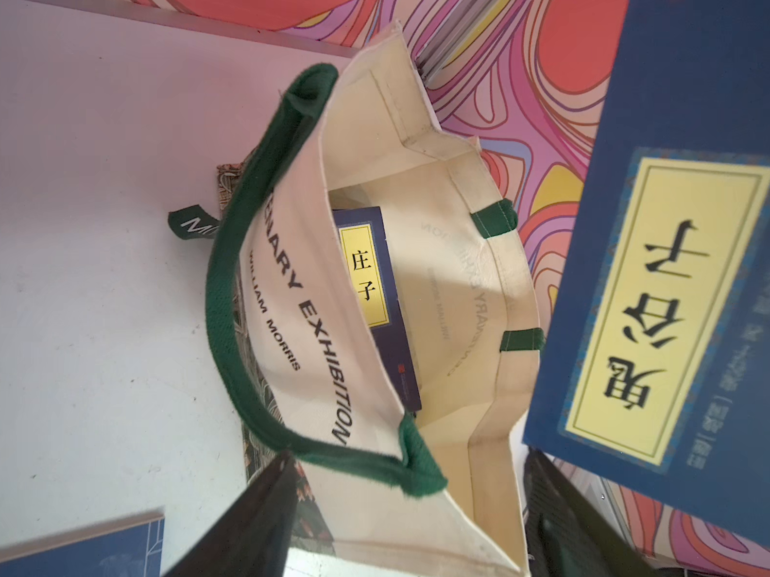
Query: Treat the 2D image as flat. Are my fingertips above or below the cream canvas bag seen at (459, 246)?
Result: Below
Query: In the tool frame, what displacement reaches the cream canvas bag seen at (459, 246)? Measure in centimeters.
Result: right: 6.0, down: 4.1, forward: 28.8
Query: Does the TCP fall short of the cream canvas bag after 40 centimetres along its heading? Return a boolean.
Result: False
